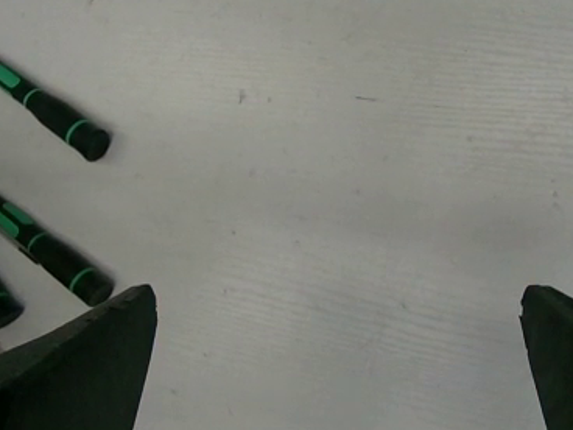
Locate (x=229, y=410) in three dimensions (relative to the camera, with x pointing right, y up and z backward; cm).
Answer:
(-2.8, -9.9, -31.7)

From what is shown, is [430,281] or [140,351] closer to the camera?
[140,351]

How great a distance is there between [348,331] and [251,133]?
10.7cm

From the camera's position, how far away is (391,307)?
0.284 meters

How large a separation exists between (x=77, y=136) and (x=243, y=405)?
0.161 m

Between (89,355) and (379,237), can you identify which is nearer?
(89,355)

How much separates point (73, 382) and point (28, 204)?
0.869 feet

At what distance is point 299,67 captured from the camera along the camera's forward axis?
0.960 feet

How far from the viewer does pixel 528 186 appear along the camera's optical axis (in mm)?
260

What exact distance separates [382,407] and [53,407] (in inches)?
8.39

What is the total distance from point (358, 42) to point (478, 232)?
103mm

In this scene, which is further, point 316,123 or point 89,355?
point 316,123

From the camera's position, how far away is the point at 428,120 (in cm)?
27.3

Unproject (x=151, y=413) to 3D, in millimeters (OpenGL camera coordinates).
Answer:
(-70, -105, -332)

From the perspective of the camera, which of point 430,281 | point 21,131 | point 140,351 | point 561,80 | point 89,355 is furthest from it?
point 21,131

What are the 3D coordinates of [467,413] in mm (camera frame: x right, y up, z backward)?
(83, -91, -275)

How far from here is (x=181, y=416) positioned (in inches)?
12.86

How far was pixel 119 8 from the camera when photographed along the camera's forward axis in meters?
0.324

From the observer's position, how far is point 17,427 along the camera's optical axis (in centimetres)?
9.1

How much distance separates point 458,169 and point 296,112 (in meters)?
0.081

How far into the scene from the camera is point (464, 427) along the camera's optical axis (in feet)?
0.905

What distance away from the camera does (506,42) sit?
0.259 metres

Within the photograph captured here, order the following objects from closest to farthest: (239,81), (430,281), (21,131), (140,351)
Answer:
(140,351) → (430,281) → (239,81) → (21,131)
